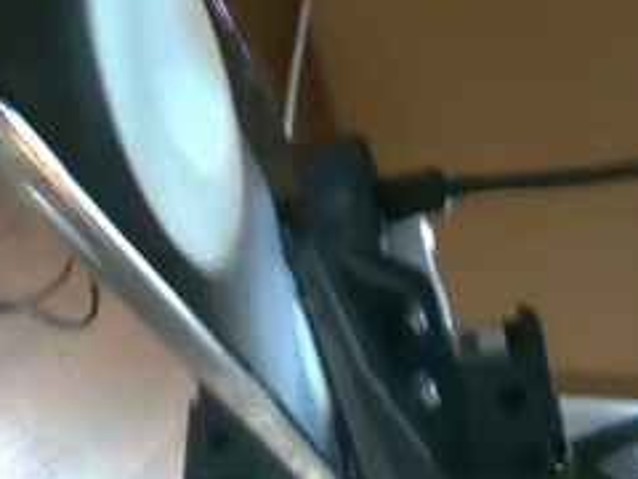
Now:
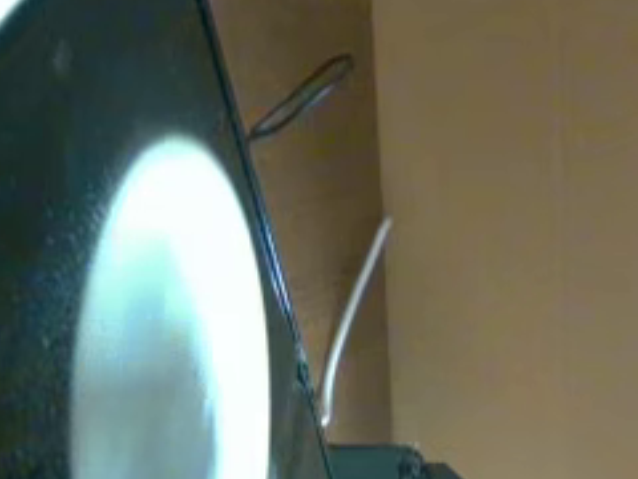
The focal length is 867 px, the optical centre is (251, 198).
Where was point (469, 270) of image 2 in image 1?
[396, 24]
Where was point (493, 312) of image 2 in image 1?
[426, 59]
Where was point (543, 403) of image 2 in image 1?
[489, 132]
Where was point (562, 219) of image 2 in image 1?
out of view
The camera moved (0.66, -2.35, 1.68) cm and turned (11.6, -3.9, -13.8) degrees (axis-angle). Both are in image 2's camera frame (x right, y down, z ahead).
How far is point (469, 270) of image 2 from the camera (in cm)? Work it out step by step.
Same point in image 1: (396, 24)
Lens distortion: small
Without the rotation = (396, 24) rotated by (-11.6, 3.9, 13.8) degrees = (471, 245)
Disparity in y = 245 − 270 = -25 px
Pixels from centre = 245 − 198 = 47 px
Depth = (focal length × move down − pixels from centre × move ahead) ÷ disparity = (867 × (-2.35) − 47 × 1.68) ÷ (-25) = (-2037.45 − 78.96) ÷ (-25) = -2116.41 ÷ (-25) = 84.7 cm
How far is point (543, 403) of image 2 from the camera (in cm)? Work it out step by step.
Same point in image 1: (489, 132)
Lens distortion: small
Without the rotation = (489, 132) rotated by (-11.6, 3.9, 13.8) degrees = (544, 375)
Disparity in y = 375 − 403 = -28 px
Pixels from centre = 375 − 198 = 177 px
Depth = (focal length × move down − pixels from centre × move ahead) ÷ disparity = (867 × (-2.35) − 177 × 1.68) ÷ (-28) = (-2037.45 − 297.36) ÷ (-28) = -2334.81 ÷ (-28) = 83.4 cm
